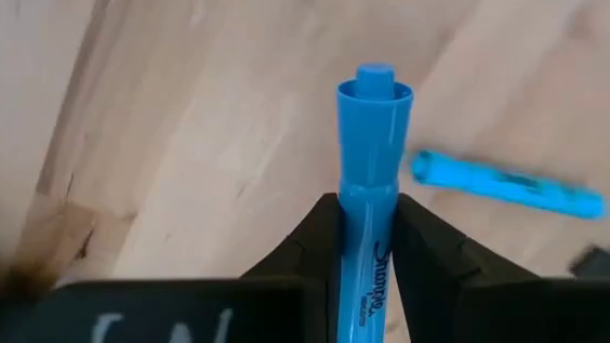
- Determine whether the blue marker at (442, 171) is wider than 3 cm.
[A] Yes
[B] No
- B
- How far away does the blue marker at (442, 171) sit from the point where this was shot?
[A] 92.7 cm
[B] 17.9 cm
[C] 30.9 cm
[D] 53.5 cm
- B
